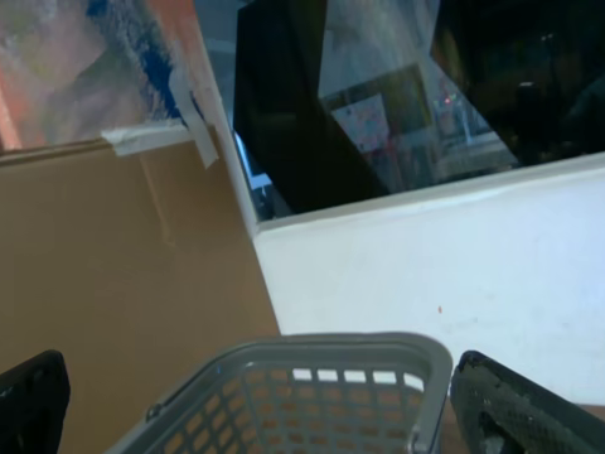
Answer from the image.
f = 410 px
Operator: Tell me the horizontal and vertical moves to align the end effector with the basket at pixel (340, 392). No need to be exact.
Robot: Move the gripper 9cm right and 30cm down.
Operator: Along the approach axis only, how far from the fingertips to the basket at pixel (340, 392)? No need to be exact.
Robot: Around 26cm forward.
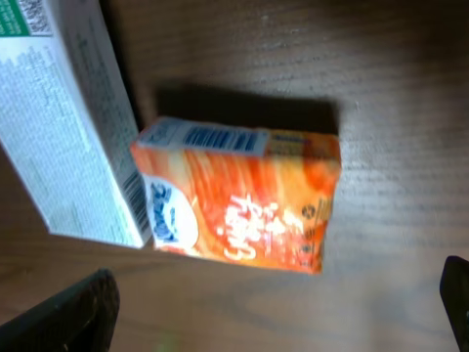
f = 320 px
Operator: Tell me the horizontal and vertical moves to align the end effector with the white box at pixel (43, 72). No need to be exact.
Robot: Move the gripper 7cm left and 6cm up.
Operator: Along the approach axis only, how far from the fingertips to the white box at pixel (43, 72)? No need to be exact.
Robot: Around 3cm forward.
